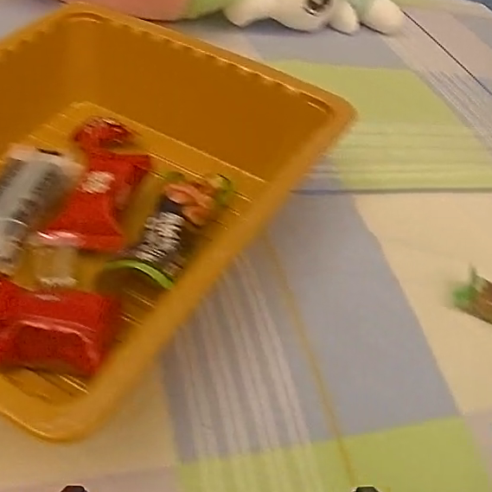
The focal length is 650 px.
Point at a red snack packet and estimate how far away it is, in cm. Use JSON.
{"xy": [58, 331], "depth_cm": 27.5}
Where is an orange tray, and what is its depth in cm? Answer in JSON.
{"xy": [202, 109], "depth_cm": 39.1}
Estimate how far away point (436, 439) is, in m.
0.302
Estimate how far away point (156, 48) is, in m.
0.383
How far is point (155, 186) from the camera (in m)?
0.380
